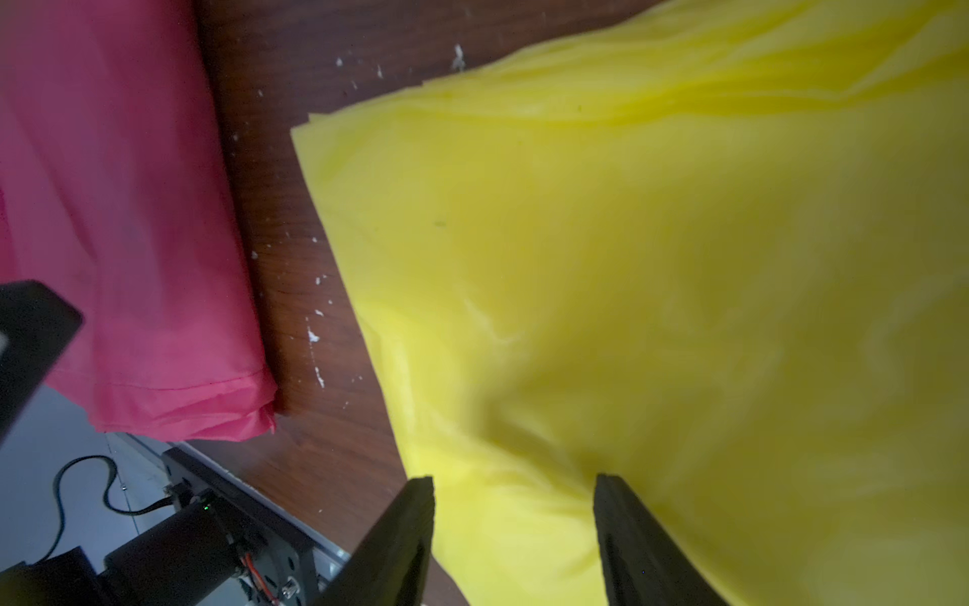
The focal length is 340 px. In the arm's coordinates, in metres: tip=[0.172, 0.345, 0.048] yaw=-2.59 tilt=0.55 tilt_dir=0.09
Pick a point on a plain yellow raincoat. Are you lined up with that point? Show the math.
Plain yellow raincoat: pixel (629, 263)
Going straight down, the gripper lands at: (529, 473)
Error right in the picture ≈ 0.022 m
Error up in the picture ≈ 0.061 m
Picture right, in the arm's axes = (cos(yaw), sin(yaw)) = (cos(-2.59), sin(-2.59)) = (-0.852, -0.524)
Picture up, in the arm's axes = (-sin(yaw), cos(yaw)) = (0.524, -0.852)
Move = error right × picture right + error up × picture up = 0.022 × (-0.852, -0.524) + 0.061 × (0.524, -0.852) = (0.013, -0.064) m
Goal = tip + move = (0.172, 0.345) + (0.013, -0.064) = (0.185, 0.281) m
Distance to move = √(0.013² + (-0.064)²) = 0.065 m
Lined up (within 0.02 m)? 0.065 ≥ 0.02, so no
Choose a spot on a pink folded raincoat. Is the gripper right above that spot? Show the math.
Pink folded raincoat: pixel (106, 211)
Going straight down, the gripper lands at: (529, 473)
Error right in the picture ≈ -0.204 m
Error up in the picture ≈ 0.074 m
Picture right, in the arm's axes = (cos(yaw), sin(yaw)) = (cos(-2.59), sin(-2.59)) = (-0.852, -0.524)
Picture up, in the arm's axes = (-sin(yaw), cos(yaw)) = (0.524, -0.852)
Move = error right × picture right + error up × picture up = -0.204 × (-0.852, -0.524) + 0.074 × (0.524, -0.852) = (0.213, 0.044) m
Goal = tip + move = (0.172, 0.345) + (0.213, 0.044) = (0.385, 0.389) m
Distance to move = √(0.213² + 0.044²) = 0.217 m
Lined up (within 0.02 m)? 0.217 ≥ 0.02, so no
